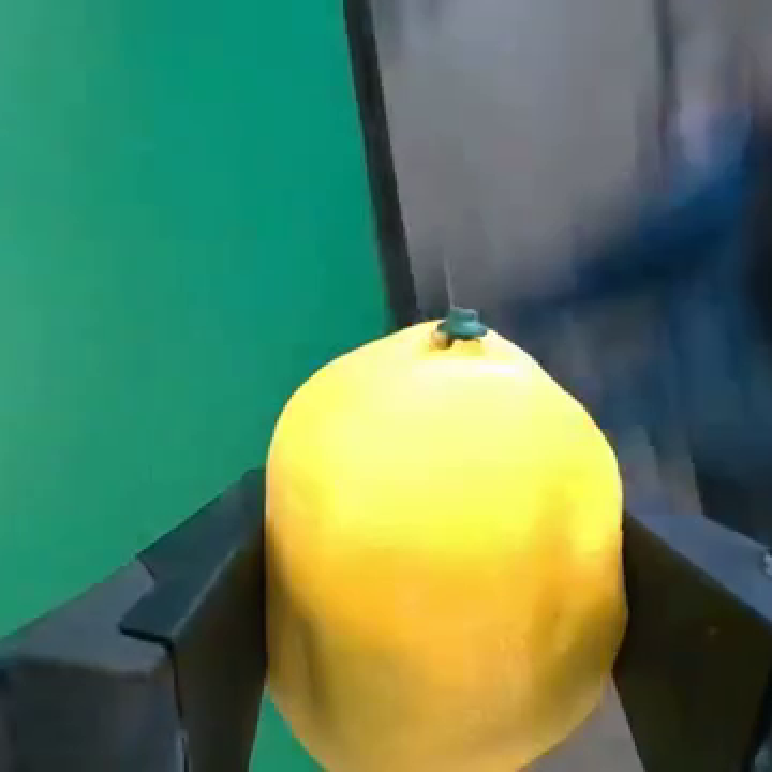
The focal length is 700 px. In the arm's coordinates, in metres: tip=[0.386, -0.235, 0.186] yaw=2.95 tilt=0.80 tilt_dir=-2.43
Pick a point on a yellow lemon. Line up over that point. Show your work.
Yellow lemon: pixel (444, 539)
Where the gripper would land: (137, 545)
Gap right in the picture ≈ -0.018 m (as if seen from straight overhead; perspective puts the point's pixel right of the landing spot)
Gap up in the picture ≈ -0.006 m
Picture right, in the arm's axes = (cos(yaw), sin(yaw)) = (cos(2.95), sin(2.95)) = (-0.982, 0.190)
Picture up, in the arm's axes = (-sin(yaw), cos(yaw)) = (-0.190, -0.982)
Move = gap right × picture right + gap up × picture up = -0.018 × (-0.982, 0.190) + (-0.006) × (-0.190, -0.982) = (0.019, 0.002) m
New position = tip + move = (0.386, -0.235) + (0.019, 0.002) = (0.405, -0.233) m
Length of the move = √(0.019² + 0.002²) = 0.019 m
Lined up already (within 0.02 m)? 0.019 < 0.02, so yes
